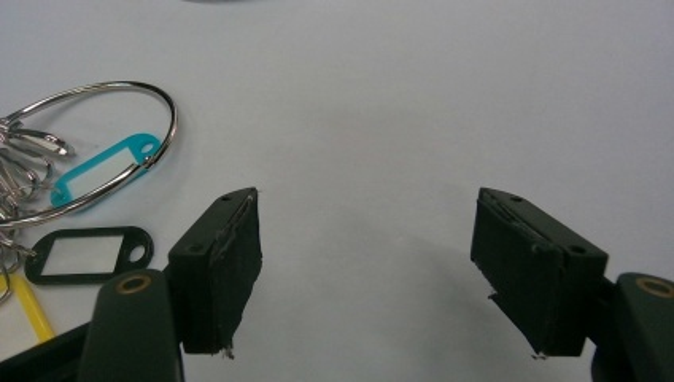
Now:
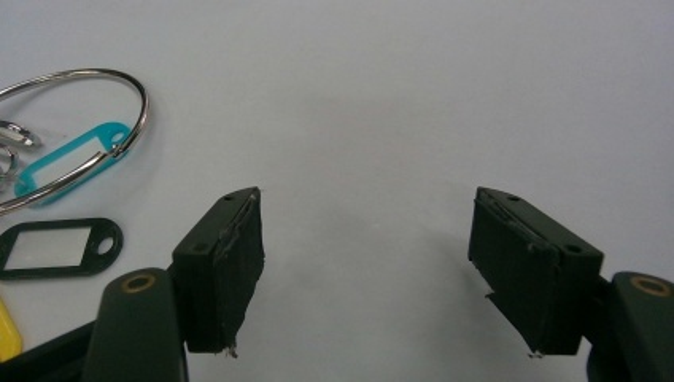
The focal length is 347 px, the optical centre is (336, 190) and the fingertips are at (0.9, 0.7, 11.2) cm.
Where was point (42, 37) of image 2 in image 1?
[75, 50]
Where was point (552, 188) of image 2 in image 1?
[560, 194]
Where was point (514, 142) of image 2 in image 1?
[523, 149]
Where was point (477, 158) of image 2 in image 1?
[486, 165]
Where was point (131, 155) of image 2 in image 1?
[161, 166]
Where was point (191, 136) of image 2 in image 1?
[218, 148]
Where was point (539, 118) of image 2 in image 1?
[549, 126]
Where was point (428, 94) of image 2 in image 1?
[443, 106]
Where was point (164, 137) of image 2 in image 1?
[192, 149]
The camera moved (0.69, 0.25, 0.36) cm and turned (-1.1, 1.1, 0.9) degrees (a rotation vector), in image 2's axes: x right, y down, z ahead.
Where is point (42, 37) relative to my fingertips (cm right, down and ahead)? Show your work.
Match in image 1: (75, 50)
Lens distortion: small
Without the rotation = (75, 50) rotated by (1.1, -1.1, -0.9) degrees = (60, 44)
Parallax in x = 60 - 42 = 18 px
Pixels from centre = 60 - 336 = -276 px
Depth = (focal length · move right - pixels from centre · move ahead) / parallax = (347 · 0.69 - (-276) · 0.36) / 18 = (239.43 - (-99.36)) / 18 = 338.79 / 18 = 18.8 cm
Right of the camera ≈ -16.1 cm
Down from the camera ≈ -8.4 cm
Offset = (right, down, depth) - fingertips = (-16.1, -8.4, 18.8) - (0.9, 0.7, 11.2) = (-17.0, -9.1, 7.6) cm
Between the fingers? no
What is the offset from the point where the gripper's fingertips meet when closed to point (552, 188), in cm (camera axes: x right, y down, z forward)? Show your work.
Match in image 1: (560, 194)
Lens distortion: small
Without the rotation = (560, 194) rotated by (1.1, -1.1, -0.9) degrees = (551, 184)
Parallax in y = 184 - 188 = -4 px, too small to triangulate
Depth by eye ≈ 12.6 cm
Right of the camera = (x - centre x) · depth / focal length = (552 - 336) · 12.6 / 347 = 7.8 cm
Down from the camera = (y - centre y) · depth / focal length = (188 - 190) · 12.6 / 347 = -0.1 cm
Offset = (right, down, depth) - fingertips = (7.8, -0.1, 12.6) - (0.9, 0.7, 11.2) = (6.9, -0.8, 1.4) cm
Between the fingers? no
